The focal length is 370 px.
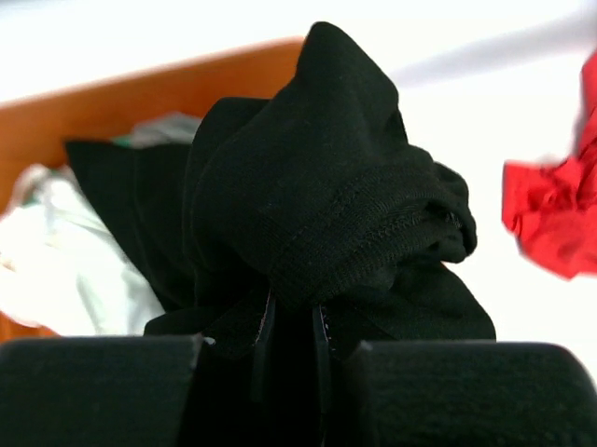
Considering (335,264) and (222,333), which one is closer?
(222,333)

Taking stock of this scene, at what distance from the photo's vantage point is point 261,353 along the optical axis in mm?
62

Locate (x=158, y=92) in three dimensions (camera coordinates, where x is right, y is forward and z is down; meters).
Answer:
(-0.115, 0.292, -0.110)

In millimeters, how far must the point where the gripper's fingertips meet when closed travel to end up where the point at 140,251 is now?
163

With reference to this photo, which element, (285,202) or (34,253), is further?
(34,253)

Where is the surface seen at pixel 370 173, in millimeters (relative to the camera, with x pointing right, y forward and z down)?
(22, 114, -17)

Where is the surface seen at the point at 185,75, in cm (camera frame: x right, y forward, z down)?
(-9.0, 28.4, -12.0)

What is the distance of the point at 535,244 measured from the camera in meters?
0.424

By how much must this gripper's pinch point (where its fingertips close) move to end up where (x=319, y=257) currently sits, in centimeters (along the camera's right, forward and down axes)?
(0.7, -4.9, -0.9)

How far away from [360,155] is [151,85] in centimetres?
23.1

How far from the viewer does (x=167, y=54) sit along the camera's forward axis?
451mm

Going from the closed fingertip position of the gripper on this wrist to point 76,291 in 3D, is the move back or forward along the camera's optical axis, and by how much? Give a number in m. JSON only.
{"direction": "forward", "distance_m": 0.105}

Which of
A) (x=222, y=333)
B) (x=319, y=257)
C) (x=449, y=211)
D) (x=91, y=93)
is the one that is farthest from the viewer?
(x=91, y=93)

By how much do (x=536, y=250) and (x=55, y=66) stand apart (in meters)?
0.617

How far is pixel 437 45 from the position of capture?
0.473m

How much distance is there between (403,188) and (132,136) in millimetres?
278

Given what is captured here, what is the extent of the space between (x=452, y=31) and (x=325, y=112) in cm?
45.7

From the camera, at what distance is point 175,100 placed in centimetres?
30.7

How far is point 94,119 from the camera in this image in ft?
0.975

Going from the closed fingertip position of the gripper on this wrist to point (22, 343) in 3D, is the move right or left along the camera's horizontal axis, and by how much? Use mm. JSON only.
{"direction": "left", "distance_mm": 25}

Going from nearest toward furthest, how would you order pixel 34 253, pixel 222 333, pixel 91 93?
pixel 222 333 < pixel 34 253 < pixel 91 93

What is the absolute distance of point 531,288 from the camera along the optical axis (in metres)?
0.427

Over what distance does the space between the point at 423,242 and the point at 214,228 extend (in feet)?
0.226

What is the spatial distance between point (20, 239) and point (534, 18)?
63.0 cm

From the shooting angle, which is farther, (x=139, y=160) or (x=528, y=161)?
(x=528, y=161)

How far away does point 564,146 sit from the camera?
1.506 ft

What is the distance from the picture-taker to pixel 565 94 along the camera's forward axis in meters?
0.471
